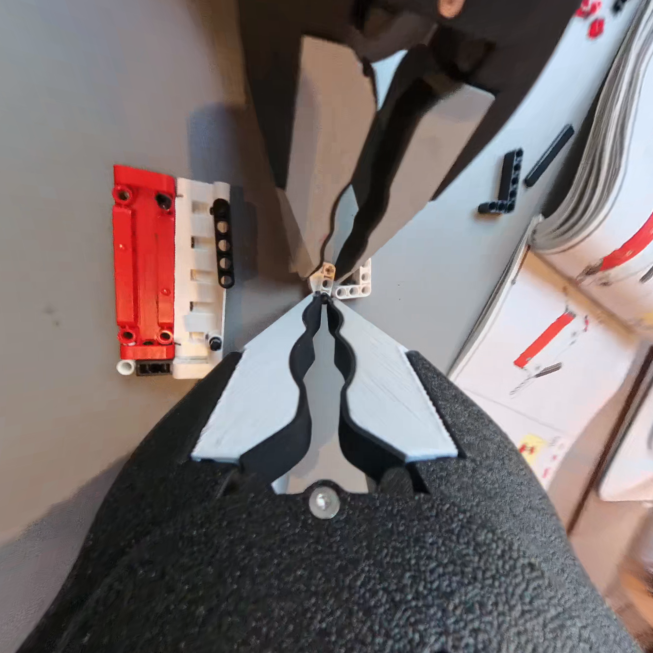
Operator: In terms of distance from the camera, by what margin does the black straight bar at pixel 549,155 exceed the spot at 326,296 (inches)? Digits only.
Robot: 1.5
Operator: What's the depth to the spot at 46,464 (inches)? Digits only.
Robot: 5.7
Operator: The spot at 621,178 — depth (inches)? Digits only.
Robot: 6.4
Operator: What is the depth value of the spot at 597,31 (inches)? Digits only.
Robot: 6.9
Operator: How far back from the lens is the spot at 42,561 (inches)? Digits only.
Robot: 6.1
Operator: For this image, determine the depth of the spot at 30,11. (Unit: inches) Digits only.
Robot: 4.1
